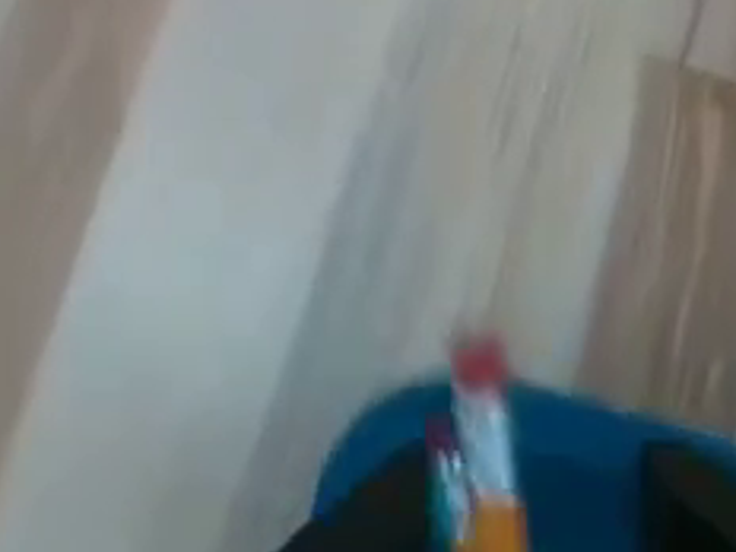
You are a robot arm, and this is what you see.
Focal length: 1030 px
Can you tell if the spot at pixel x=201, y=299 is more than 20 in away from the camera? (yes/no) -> No.
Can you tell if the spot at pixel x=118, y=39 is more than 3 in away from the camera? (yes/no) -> Yes.
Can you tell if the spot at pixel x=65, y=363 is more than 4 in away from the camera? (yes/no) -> Yes.
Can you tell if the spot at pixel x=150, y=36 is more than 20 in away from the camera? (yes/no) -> No.
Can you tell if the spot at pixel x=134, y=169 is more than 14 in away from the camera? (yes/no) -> No.
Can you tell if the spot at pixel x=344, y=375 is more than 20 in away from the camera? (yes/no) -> No.
